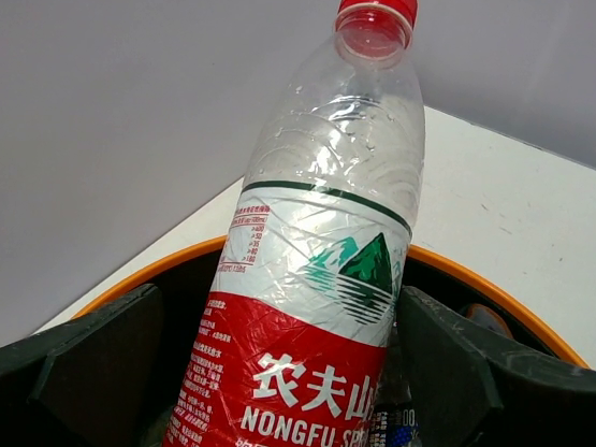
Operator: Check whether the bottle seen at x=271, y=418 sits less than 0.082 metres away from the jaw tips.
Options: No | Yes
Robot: Yes
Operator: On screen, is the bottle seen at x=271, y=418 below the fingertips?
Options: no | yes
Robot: yes
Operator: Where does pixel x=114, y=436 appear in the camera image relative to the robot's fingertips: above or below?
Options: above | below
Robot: below
